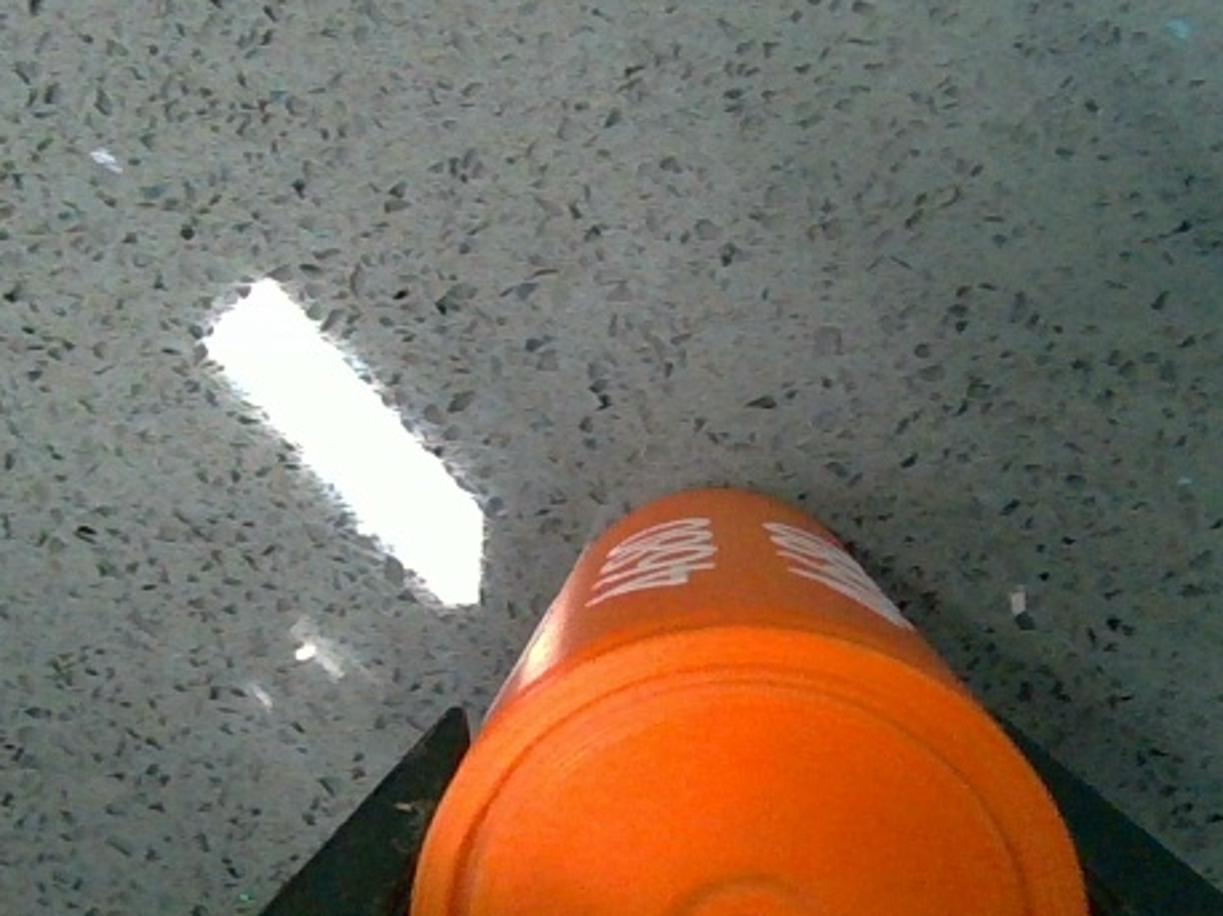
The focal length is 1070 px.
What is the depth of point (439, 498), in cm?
14.7
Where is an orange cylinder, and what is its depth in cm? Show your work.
Position in the image: (746, 874)
Edges: (439, 807), (1053, 807)
Apparent span = 1053 - 439 = 614 px
True span ≈ 4.0 cm
Depth = focal length * true span / apparent span = 1070 * 4.0 / 614 = 7.0 cm
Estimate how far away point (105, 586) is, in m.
0.15
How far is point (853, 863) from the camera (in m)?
0.07
